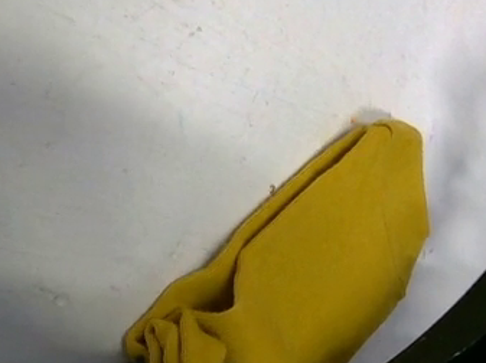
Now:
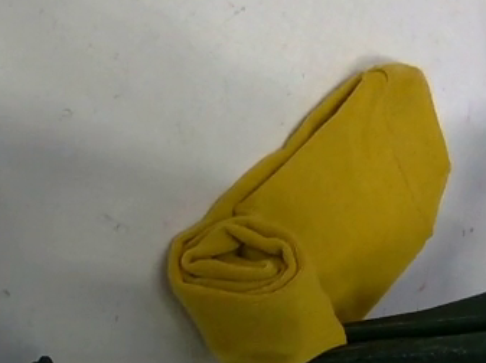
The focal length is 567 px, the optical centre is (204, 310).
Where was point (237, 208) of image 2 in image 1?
moved
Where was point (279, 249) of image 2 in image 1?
moved
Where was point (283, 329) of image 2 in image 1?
moved
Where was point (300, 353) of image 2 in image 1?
moved
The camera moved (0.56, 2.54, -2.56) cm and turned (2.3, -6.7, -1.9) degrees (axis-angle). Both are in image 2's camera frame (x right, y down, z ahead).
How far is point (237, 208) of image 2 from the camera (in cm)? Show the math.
Match in image 1: it moved, so can't triangulate
Depth: about 18.1 cm
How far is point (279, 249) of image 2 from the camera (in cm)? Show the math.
Match in image 1: it moved, so can't triangulate
Depth: about 17.6 cm
